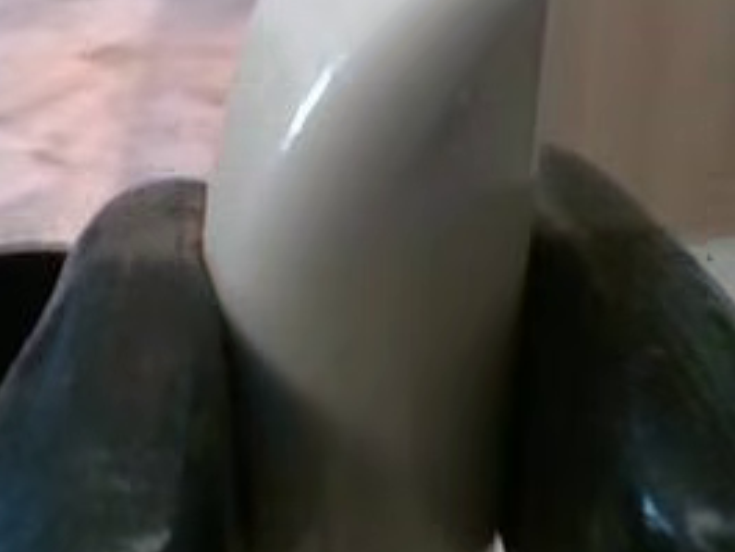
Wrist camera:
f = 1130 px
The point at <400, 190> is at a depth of 6.4 cm.
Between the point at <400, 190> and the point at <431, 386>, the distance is 1.5 cm.
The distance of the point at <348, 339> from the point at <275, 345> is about 0.5 cm.
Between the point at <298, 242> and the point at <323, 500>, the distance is 2.1 cm.
